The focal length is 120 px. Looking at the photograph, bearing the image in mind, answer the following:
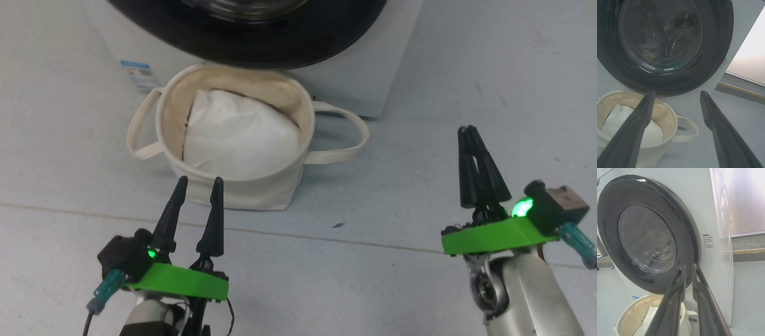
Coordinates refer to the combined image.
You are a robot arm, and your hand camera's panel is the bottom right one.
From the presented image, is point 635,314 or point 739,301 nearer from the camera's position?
point 635,314

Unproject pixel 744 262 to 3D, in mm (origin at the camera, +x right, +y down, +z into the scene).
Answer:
(565, 92, 993)

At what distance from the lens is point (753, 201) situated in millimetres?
1068

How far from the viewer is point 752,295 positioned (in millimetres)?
669

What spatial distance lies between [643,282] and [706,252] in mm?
353

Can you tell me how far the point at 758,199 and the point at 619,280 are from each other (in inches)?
66.99

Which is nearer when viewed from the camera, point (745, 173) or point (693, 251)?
point (693, 251)

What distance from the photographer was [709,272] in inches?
16.69

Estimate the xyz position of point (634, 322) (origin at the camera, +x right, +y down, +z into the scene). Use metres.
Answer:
(-0.228, 0.343, 0.566)

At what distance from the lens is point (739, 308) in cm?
61.6

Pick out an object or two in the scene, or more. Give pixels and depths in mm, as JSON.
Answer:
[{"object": "washing machine", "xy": [703, 210], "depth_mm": 334}]

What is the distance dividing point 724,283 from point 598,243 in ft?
7.023

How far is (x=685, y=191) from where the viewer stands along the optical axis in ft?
1.089

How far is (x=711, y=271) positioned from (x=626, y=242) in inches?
16.71

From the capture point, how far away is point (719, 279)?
41.8 centimetres

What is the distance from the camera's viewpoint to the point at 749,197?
1062 millimetres

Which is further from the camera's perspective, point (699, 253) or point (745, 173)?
point (745, 173)

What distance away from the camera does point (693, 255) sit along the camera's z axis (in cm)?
37.4
